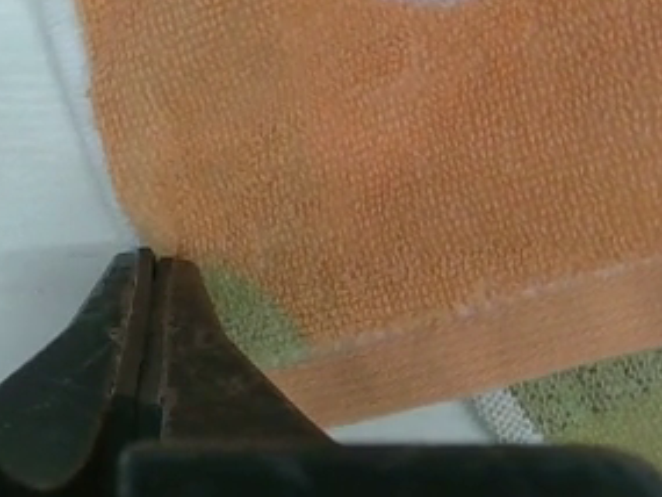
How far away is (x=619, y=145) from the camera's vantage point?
0.14 metres

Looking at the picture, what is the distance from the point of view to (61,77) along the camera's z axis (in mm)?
137

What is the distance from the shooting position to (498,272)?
0.14 meters

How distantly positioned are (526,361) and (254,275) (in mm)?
44

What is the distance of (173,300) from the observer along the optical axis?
118 mm

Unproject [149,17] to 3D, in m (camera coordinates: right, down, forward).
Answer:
(-0.027, -0.034, 0.130)

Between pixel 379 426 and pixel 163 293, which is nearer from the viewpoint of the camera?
pixel 163 293

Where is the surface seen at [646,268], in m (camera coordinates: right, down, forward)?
(0.048, 0.003, 0.148)

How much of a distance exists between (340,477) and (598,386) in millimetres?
125

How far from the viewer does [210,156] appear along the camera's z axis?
13.6cm

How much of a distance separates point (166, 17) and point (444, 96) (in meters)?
0.04

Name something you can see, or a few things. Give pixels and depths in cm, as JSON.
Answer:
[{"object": "orange dotted cloth towel", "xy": [488, 119], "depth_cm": 13.9}]

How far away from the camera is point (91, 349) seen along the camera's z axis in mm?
100

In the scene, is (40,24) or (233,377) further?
(40,24)

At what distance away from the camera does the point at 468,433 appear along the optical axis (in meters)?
0.16

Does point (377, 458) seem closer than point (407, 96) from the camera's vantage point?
Yes

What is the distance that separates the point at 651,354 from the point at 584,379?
1.1 cm

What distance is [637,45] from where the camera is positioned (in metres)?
0.14
